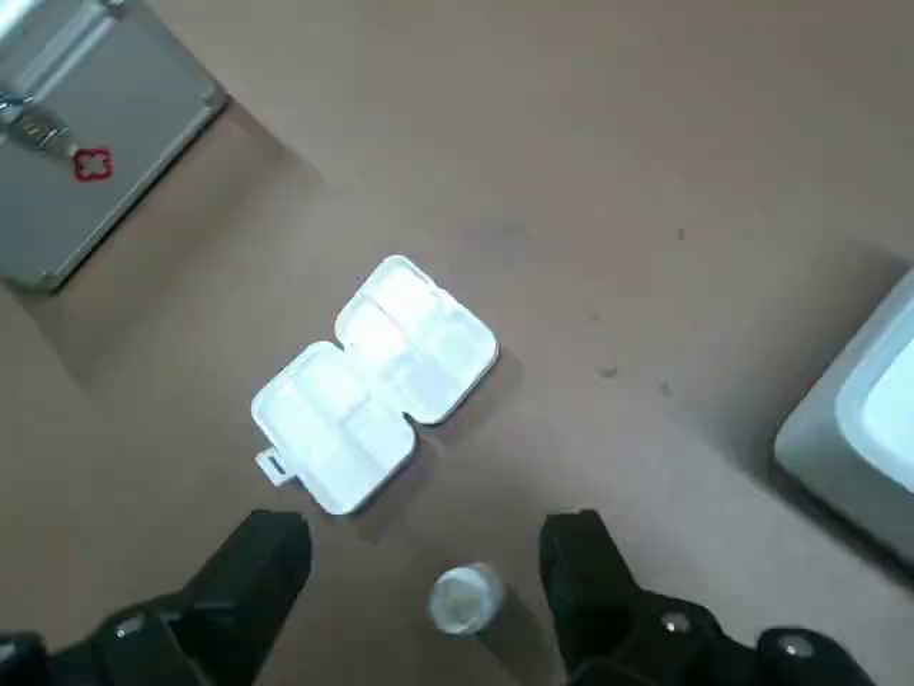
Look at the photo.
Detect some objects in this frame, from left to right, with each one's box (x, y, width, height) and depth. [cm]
1. white plastic container: [251, 256, 247, 258], 37.3 cm
2. white plastic container: [428, 563, 78, 73], 28.8 cm
3. white plastic container: [775, 272, 139, 290], 19.6 cm

